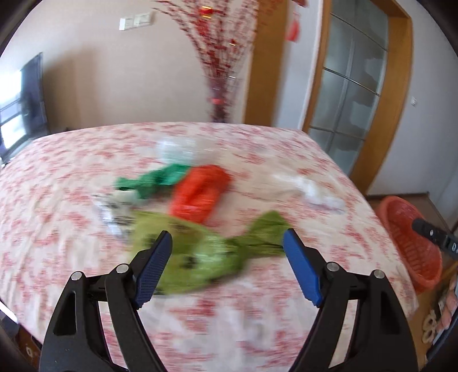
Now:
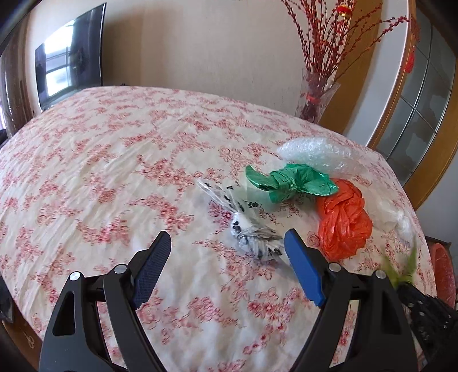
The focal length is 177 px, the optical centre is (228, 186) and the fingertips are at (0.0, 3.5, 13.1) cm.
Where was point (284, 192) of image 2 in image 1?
[140, 189]
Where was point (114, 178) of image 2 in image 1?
[52, 206]
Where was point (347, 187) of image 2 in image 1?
[197, 170]
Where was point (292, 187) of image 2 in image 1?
[144, 183]
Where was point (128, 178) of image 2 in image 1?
[58, 205]
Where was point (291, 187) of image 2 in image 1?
[143, 184]
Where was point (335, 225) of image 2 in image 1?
[179, 204]
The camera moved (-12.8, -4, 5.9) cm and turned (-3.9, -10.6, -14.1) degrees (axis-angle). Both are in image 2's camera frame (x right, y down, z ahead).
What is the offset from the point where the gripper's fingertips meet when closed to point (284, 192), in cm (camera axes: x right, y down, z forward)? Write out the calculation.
In image 1: (140, 189)
Lens distortion: too large to triangulate
Depth ≈ 17.4 cm
Right of the camera ≈ 5.7 cm
Down from the camera ≈ 0.6 cm
From the fingertips = (right, down, depth) − fingertips = (5.7, 0.6, 17.4) − (0.0, 3.5, 13.1) = (5.7, -2.9, 4.3) cm
If I closed now, would that point be between the fingertips? no
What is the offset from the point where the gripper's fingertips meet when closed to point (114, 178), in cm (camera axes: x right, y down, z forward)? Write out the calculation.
In image 1: (52, 206)
Lens distortion: too large to triangulate
Depth ≈ 18.1 cm
Right of the camera ≈ -13.7 cm
Down from the camera ≈ -0.9 cm
From the fingertips = (right, down, depth) − fingertips = (-13.7, -0.9, 18.1) − (0.0, 3.5, 13.1) = (-13.7, -4.4, 5.0) cm
If I closed now, would that point be between the fingertips? no
